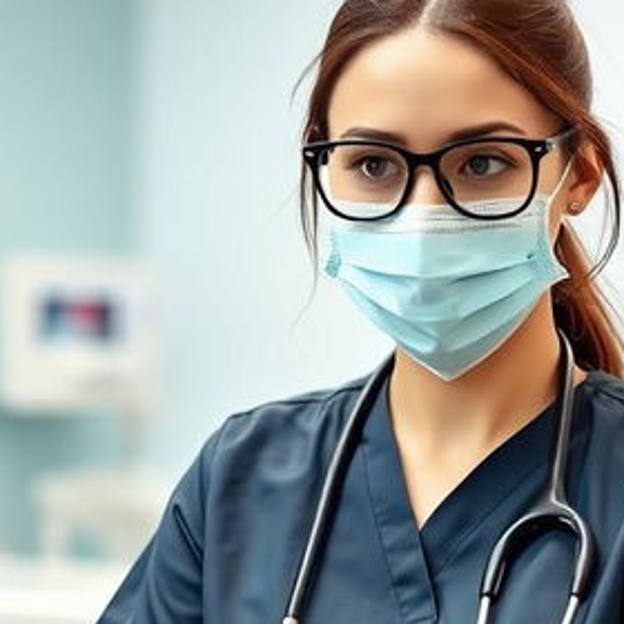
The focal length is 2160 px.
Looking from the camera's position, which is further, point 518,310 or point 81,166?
point 81,166

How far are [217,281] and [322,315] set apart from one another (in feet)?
1.20

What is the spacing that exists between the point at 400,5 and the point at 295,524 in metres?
0.34

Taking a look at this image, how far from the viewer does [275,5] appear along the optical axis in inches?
186

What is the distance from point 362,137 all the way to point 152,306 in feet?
10.4

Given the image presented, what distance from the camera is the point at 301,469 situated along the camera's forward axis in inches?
57.6

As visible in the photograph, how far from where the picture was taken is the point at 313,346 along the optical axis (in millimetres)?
4534

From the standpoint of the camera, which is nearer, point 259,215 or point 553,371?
point 553,371

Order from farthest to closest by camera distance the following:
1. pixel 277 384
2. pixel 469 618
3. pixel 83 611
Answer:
pixel 277 384 > pixel 83 611 > pixel 469 618

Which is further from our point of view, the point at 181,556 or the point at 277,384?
the point at 277,384

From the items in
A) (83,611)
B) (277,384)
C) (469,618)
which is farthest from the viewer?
(277,384)

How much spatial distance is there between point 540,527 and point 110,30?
11.9 ft

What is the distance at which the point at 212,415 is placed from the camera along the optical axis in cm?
477

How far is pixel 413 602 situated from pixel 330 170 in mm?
301

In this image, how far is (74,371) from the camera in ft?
14.6

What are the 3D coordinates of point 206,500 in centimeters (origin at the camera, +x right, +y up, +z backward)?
(-7, -13, -146)

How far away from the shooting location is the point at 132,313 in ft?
14.8

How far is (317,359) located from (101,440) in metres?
0.60

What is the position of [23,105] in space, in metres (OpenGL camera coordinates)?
(-0.61, 0.43, -4.67)

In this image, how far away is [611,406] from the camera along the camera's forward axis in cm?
143

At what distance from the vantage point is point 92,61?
4825 mm

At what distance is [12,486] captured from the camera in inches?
182

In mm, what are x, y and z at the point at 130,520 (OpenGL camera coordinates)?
(-367, -421, -4388)
